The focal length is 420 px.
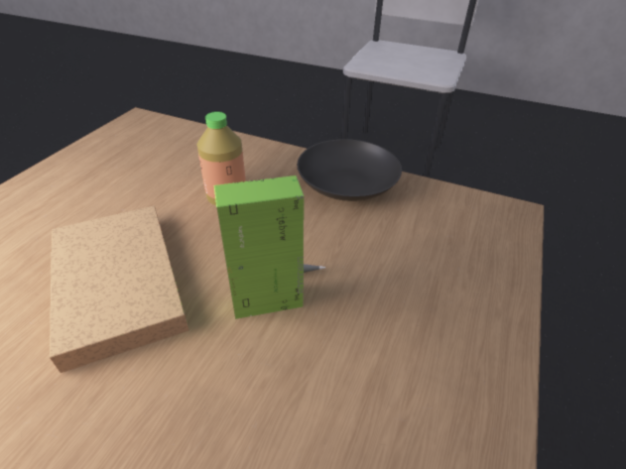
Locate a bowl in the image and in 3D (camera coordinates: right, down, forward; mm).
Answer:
(349,170), at (68, -121, 794)

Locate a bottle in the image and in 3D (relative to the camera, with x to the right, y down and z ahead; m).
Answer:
(219, 155), at (-0.143, -0.121, 0.643)

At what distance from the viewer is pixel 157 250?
0.580 m

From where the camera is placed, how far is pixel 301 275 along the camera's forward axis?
20.11 inches

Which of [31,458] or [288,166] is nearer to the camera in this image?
[31,458]

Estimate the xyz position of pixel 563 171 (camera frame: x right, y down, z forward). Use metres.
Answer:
(1.180, -0.298, 1.980)

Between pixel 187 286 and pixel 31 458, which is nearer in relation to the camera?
pixel 31 458

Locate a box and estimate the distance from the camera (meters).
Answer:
(111, 289), 0.527 meters

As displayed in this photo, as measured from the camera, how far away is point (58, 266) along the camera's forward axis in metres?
0.554

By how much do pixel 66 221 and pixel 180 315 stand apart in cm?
31.5

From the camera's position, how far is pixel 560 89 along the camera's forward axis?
246.9cm

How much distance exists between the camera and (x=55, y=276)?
54.1 cm

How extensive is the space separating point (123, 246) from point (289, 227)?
0.271 metres

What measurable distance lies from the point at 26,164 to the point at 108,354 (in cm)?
185.8

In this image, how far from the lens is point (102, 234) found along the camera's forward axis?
1.975ft

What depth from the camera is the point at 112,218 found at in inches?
24.75

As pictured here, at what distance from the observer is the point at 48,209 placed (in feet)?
2.275

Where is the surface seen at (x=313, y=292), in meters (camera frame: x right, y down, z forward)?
(0.001, 0.079, 0.573)

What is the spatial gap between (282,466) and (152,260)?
0.310 metres

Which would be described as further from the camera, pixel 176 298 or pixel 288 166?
pixel 288 166
